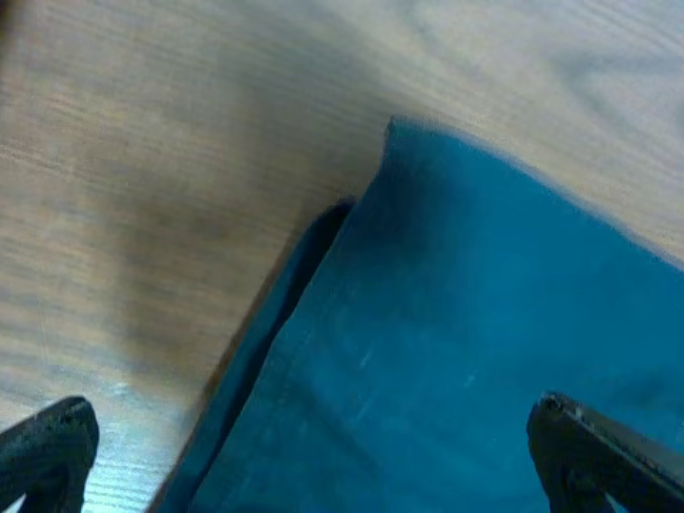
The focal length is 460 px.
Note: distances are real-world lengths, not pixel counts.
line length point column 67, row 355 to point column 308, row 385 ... 9.9 cm
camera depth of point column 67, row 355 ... 17.6 cm
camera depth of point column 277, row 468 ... 19.1 cm
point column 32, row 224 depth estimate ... 18.0 cm
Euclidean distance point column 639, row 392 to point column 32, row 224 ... 30.7 cm
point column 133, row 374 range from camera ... 18.2 cm
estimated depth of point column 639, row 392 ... 25.6 cm
